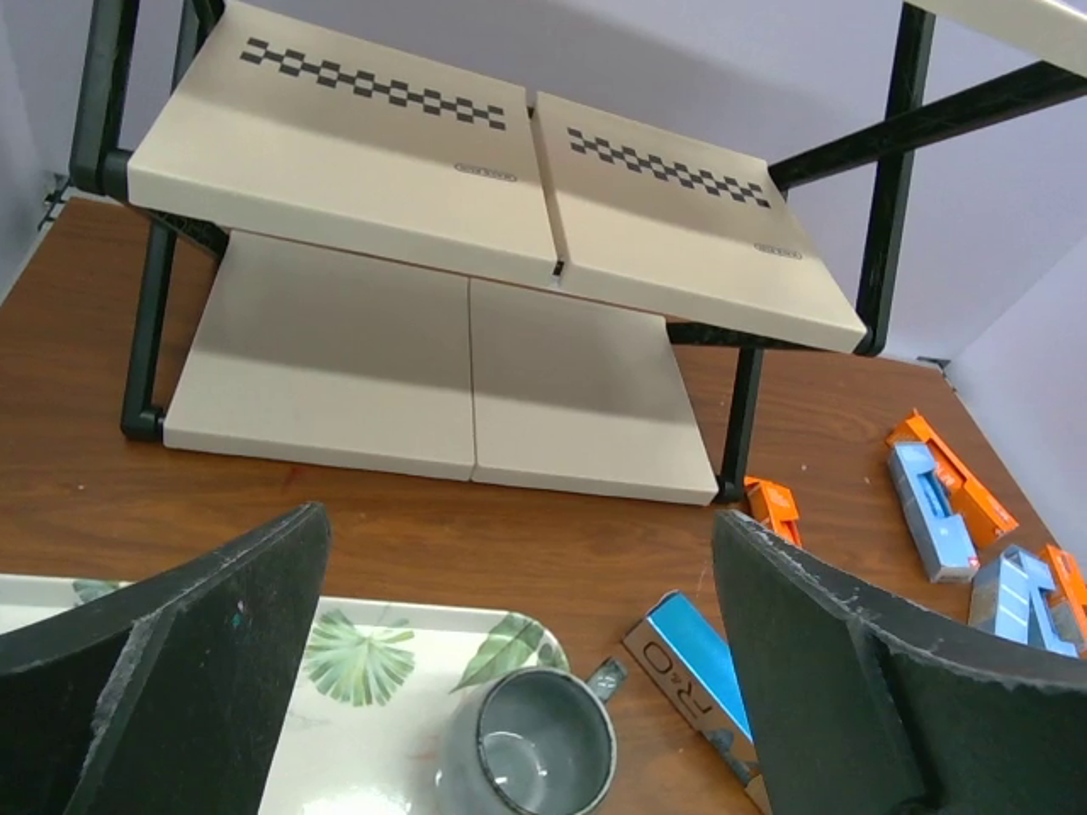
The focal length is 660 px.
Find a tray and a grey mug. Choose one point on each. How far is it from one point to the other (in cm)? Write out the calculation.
Tray: at (386, 669), depth ≈ 43.1 cm
Grey mug: at (527, 747), depth ≈ 41.9 cm
Difference across the image ≈ 10.3 cm
Depth difference = 43.1 - 41.9 = 1.2 cm
Distance = √(difference across the image² + depth difference²) = √(10.3² + 1.2²) = 10.4 cm
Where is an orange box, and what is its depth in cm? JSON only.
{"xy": [991, 522], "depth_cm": 71.4}
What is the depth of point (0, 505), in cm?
42.0
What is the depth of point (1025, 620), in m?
0.622
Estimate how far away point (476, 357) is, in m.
0.619
